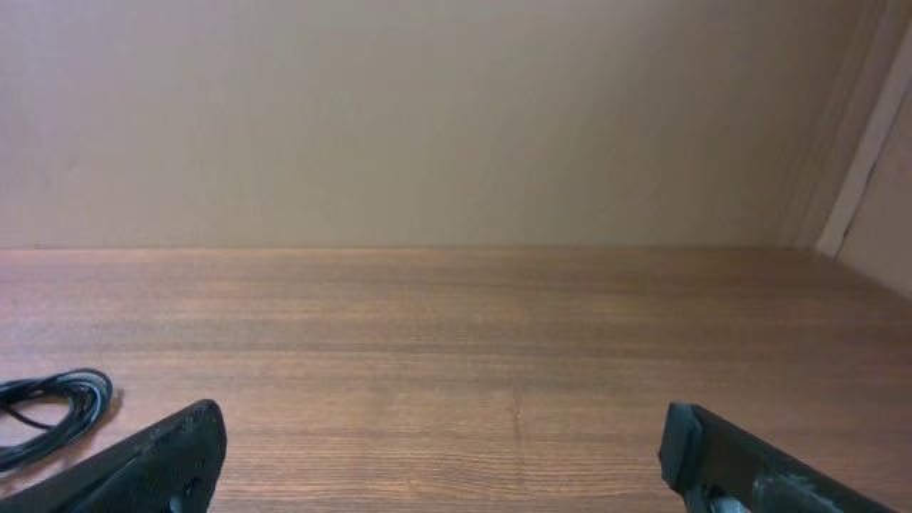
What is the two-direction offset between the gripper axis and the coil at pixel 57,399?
left by 310 millimetres and down by 181 millimetres

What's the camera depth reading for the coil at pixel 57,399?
359 millimetres

